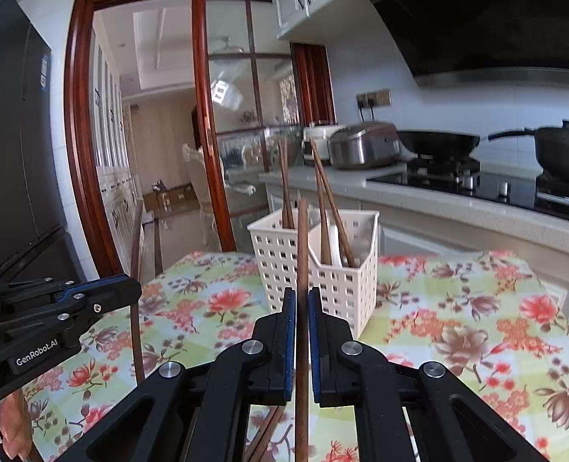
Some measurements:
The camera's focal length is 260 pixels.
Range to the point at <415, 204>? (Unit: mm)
590 mm.

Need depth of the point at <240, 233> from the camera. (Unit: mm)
1662 mm.

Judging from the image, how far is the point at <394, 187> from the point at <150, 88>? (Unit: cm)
493 cm.

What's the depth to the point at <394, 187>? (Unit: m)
0.69 m.

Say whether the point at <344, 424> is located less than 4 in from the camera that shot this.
No.

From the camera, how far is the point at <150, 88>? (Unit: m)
3.89 m.

